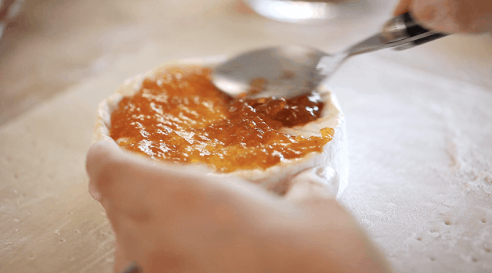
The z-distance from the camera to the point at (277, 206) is 161 millimetres.
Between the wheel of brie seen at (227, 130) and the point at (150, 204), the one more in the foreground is the point at (150, 204).
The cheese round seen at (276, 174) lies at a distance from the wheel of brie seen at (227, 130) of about 37 millimetres.
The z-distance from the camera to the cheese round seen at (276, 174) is 202 millimetres.
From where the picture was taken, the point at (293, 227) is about 158 millimetres away.
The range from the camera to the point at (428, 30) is 237 millimetres.
